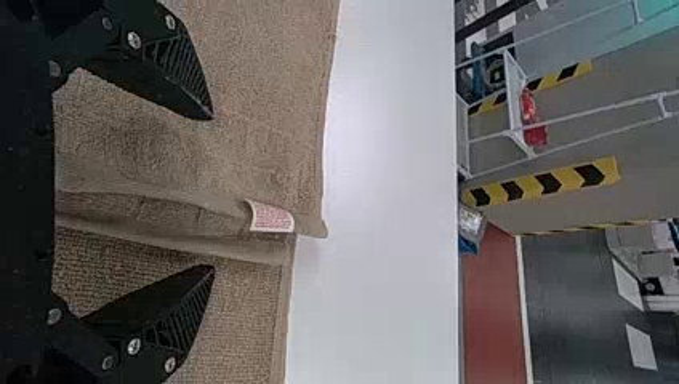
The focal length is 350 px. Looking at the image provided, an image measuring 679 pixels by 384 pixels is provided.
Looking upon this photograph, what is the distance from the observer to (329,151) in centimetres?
29.0

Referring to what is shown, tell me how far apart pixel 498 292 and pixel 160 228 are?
2.496m

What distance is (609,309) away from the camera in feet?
14.017

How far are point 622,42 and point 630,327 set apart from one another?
4950 mm

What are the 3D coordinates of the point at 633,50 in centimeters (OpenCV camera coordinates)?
(145.2, -70.6, 173.4)

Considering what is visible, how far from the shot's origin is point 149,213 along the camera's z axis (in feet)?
0.573

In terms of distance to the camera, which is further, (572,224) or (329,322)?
(572,224)

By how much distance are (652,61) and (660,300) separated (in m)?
6.969

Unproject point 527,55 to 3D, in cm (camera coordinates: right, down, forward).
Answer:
(113.9, -84.4, 214.9)

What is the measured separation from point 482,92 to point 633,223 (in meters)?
1.227

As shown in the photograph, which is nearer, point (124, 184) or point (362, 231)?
point (124, 184)

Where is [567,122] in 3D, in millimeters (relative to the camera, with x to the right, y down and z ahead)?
(1198, -366, 1853)

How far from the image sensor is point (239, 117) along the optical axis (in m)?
0.234

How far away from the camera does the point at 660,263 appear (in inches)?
242.73

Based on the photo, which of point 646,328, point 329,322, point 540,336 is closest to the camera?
point 329,322

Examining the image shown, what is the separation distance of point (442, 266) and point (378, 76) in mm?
212

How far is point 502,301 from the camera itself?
2.315 m

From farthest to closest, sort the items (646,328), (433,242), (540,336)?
1. (646,328)
2. (540,336)
3. (433,242)

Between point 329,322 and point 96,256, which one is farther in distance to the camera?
point 329,322

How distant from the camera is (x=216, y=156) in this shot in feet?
0.707

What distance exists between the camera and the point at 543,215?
217.3 centimetres

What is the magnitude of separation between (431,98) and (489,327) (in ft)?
6.862

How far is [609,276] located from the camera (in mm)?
4733
